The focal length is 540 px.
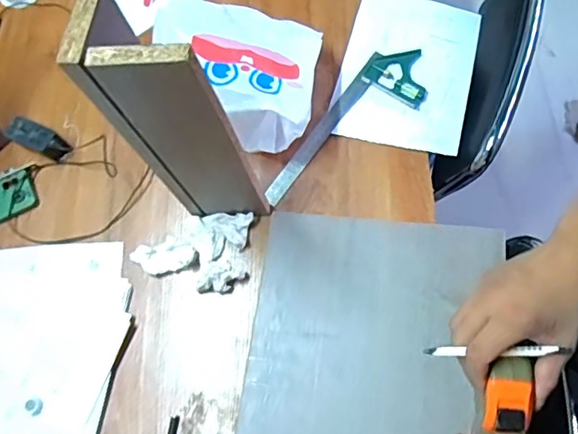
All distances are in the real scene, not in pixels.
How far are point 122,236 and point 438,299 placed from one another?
1.482 feet

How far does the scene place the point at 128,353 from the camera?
774 mm

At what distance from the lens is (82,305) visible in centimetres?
79.7

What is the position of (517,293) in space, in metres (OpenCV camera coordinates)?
(0.184, 0.061, 0.420)

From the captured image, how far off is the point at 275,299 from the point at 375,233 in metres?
0.16

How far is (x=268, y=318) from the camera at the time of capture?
74.4 cm

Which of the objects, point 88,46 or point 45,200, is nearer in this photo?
point 88,46

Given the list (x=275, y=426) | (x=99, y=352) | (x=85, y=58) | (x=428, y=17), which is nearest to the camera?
(x=85, y=58)

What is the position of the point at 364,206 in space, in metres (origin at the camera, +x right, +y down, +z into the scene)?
(0.113, -0.016, 0.782)

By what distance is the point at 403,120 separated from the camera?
828 mm

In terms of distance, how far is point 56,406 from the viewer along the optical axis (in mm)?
758

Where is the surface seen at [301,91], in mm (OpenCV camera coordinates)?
(20, -175, 747)

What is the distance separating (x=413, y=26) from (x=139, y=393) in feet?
2.21

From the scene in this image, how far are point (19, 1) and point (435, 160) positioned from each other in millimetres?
758

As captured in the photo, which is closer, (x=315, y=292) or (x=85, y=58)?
(x=85, y=58)

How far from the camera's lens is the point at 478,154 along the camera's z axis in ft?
2.53

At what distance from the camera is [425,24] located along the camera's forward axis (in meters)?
0.85

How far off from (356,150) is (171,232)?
0.950 feet

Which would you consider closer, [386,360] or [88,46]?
[88,46]

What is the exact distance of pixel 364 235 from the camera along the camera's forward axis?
0.74 m

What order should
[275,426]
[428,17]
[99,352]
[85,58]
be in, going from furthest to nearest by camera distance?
1. [428,17]
2. [99,352]
3. [275,426]
4. [85,58]

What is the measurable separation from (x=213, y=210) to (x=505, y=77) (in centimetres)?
51.6

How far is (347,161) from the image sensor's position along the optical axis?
2.661 ft
